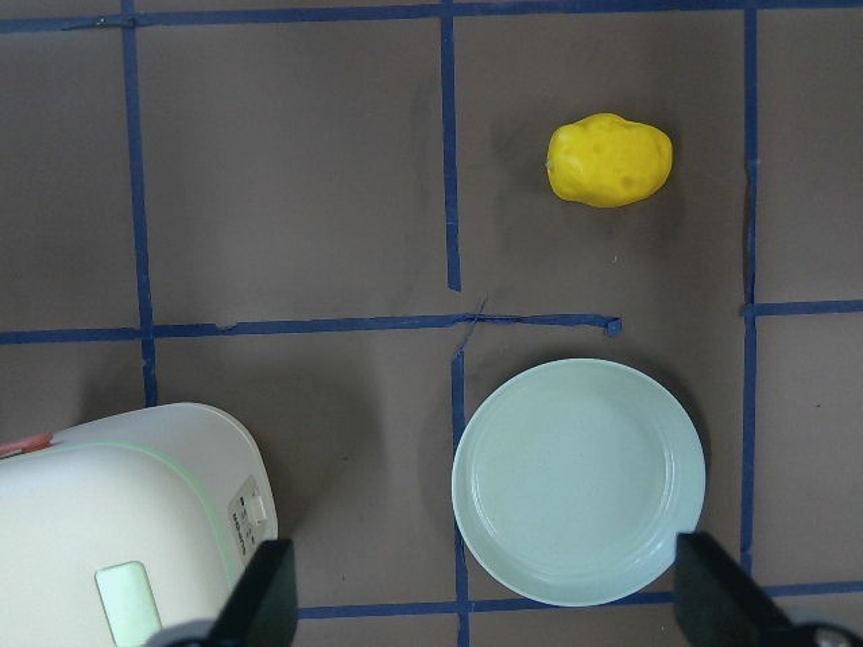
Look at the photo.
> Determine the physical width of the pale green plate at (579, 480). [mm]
Roughly 199 mm
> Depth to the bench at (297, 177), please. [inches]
Roughly 19.0 in
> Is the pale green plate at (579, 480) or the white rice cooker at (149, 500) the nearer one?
The white rice cooker
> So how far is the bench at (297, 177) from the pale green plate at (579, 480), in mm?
Roughly 327 mm
